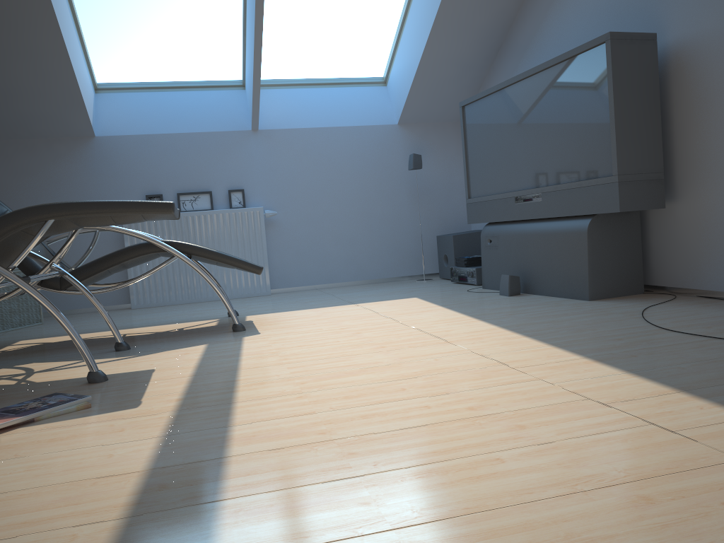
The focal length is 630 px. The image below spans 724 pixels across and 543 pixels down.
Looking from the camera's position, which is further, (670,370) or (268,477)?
(670,370)

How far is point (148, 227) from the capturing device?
5391mm

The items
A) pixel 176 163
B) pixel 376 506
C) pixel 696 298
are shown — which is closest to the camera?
pixel 376 506

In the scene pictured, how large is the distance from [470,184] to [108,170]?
10.1 ft

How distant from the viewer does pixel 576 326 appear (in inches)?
111

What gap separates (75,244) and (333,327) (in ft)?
10.1

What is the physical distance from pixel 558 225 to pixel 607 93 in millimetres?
829

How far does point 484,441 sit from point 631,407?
0.44 m

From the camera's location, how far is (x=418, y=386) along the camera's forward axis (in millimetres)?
1982

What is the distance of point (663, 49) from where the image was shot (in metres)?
3.50

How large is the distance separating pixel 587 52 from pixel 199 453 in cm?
307

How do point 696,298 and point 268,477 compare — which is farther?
point 696,298

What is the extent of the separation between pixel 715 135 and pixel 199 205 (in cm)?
401

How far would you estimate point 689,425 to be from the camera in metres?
1.43

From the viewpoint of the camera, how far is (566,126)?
3.73 meters

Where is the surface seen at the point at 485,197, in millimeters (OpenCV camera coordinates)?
(916, -549, 4656)

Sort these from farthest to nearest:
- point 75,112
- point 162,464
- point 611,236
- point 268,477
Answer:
point 75,112
point 611,236
point 162,464
point 268,477

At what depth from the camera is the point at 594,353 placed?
224cm

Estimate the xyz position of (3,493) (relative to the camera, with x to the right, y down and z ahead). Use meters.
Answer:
(-0.78, 0.48, 1.36)

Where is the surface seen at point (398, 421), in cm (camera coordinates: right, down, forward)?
(10, 39, 164)

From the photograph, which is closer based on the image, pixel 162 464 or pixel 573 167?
pixel 162 464

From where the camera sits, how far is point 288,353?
107 inches

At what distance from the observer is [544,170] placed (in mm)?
3969
